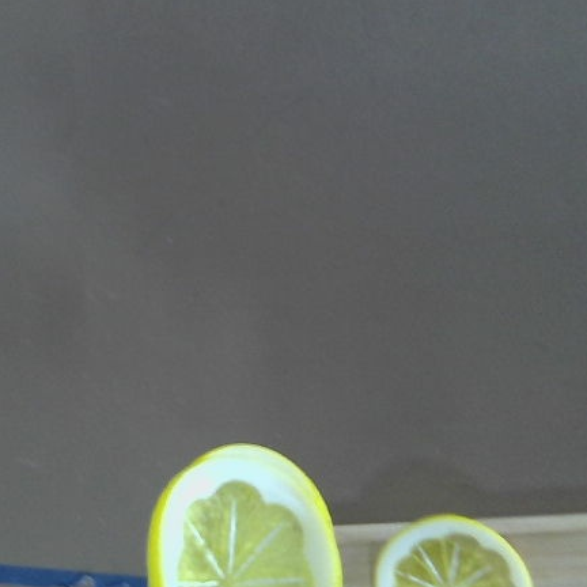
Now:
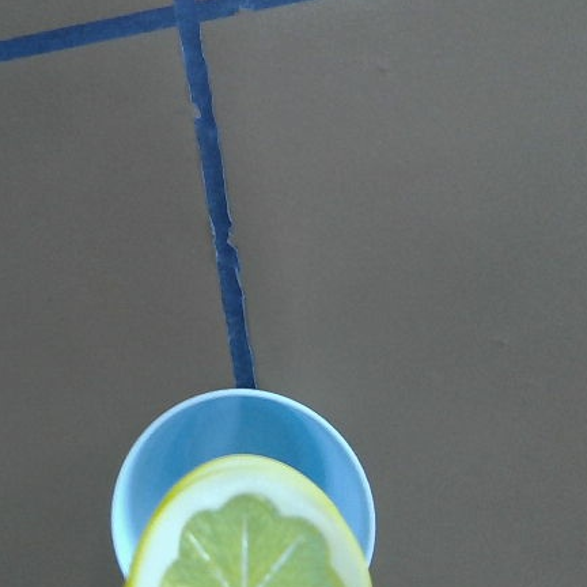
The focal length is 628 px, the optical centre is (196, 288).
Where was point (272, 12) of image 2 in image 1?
out of view
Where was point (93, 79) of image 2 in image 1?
out of view
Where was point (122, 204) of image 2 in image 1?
out of view
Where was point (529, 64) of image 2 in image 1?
out of view
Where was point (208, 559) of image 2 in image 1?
moved
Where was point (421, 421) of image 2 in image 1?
out of view
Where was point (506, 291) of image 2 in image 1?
[55, 84]
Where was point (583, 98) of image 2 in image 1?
out of view
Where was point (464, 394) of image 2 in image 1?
[14, 162]
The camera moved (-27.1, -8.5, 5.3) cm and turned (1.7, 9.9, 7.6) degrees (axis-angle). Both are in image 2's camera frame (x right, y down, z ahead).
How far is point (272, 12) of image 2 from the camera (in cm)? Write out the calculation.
Match in image 1: out of view, so can't triangulate
Depth by eye: about 27.5 cm
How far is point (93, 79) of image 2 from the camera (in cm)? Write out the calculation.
Match in image 1: out of view, so can't triangulate
Depth by eye: about 28.0 cm
